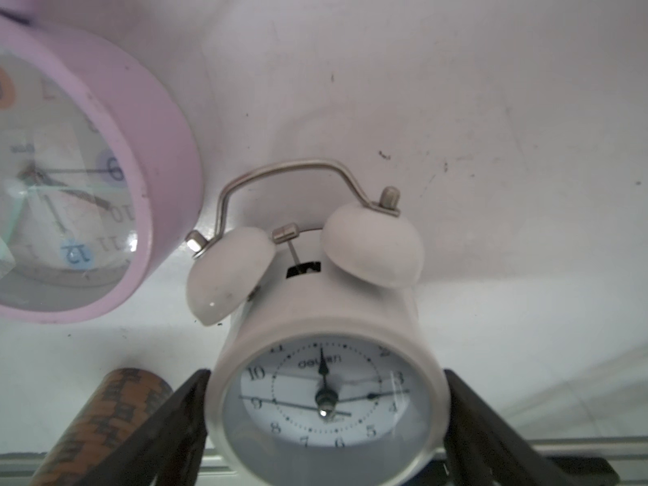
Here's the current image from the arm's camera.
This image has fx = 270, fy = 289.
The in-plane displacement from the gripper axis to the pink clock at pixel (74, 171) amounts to 8 centimetres to the left and 7 centimetres up.
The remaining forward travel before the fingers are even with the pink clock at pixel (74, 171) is 2 centimetres.
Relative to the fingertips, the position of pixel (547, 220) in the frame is higher.
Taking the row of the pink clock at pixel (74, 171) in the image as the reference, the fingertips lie below it.
